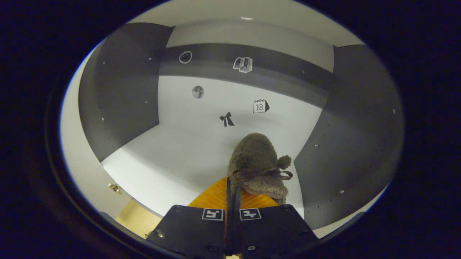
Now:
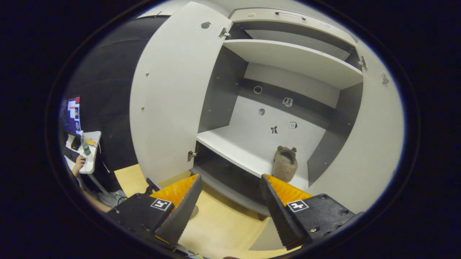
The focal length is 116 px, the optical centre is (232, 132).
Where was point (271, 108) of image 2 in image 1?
[213, 81]
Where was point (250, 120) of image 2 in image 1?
[184, 110]
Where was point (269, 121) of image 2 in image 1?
[215, 106]
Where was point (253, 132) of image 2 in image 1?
[193, 128]
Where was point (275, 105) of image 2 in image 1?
[220, 75]
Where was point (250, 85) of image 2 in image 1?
[174, 55]
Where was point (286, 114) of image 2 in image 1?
[244, 88]
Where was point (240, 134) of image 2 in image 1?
[173, 137]
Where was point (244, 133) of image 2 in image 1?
[181, 134]
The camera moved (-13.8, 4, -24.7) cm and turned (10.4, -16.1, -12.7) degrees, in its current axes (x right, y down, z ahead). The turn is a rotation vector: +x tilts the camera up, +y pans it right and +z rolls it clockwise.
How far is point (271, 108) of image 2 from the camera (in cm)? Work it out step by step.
Same point in image 1: (213, 81)
Lens distortion: too large to triangulate
Depth ≈ 54.5 cm
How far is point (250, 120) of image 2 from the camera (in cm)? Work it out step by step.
Same point in image 1: (184, 110)
Lens distortion: too large to triangulate
Depth ≈ 62.0 cm
